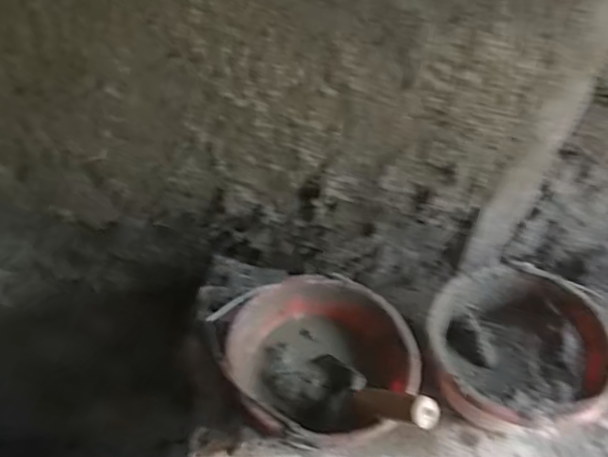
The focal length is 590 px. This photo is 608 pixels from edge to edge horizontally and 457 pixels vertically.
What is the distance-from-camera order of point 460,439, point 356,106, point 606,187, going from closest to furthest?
point 356,106, point 460,439, point 606,187

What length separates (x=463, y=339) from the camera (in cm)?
91.7

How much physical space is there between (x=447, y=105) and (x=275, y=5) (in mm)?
283

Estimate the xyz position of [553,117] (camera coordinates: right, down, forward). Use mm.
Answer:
(363, -161, 862)

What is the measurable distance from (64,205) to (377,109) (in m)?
0.56

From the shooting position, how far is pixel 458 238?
114.0 centimetres

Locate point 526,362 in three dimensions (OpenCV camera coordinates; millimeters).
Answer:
(329, 197, 877)

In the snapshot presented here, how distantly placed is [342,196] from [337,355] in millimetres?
263

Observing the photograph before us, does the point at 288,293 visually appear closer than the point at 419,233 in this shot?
Yes

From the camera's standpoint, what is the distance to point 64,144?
856mm

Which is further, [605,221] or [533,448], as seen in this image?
[605,221]

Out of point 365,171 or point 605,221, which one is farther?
point 605,221

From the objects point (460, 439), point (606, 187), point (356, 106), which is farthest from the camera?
point (606, 187)

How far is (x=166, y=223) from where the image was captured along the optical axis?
1068mm

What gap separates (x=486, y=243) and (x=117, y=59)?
0.76 meters

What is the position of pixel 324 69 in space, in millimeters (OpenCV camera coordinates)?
(27, -205, 763)

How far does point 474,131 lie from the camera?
864mm

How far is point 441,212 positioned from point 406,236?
11.3cm

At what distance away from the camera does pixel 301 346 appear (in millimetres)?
888

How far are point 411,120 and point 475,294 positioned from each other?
0.952 feet

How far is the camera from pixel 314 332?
0.89m

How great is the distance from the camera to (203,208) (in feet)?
3.35

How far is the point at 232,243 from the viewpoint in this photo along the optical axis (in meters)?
1.15
